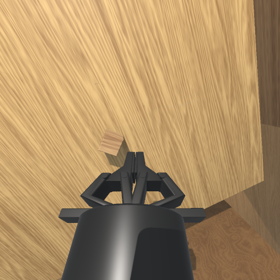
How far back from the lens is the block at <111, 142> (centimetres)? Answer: 19.7cm.
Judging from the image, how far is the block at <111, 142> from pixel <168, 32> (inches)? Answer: 6.7in.
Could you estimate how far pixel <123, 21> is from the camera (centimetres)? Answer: 17.7cm.
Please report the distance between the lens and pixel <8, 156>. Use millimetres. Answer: 208mm.
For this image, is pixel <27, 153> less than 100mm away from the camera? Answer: No.
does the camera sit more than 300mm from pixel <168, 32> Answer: No.
